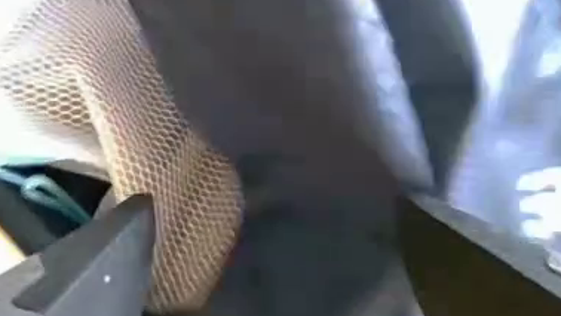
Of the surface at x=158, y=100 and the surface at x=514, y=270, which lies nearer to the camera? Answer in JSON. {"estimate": "surface at x=514, y=270"}
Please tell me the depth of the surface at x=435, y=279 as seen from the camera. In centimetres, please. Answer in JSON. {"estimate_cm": 9.2}
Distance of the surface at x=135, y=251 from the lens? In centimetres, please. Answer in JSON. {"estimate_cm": 8.6}
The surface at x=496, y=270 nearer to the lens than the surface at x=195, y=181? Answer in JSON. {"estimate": true}
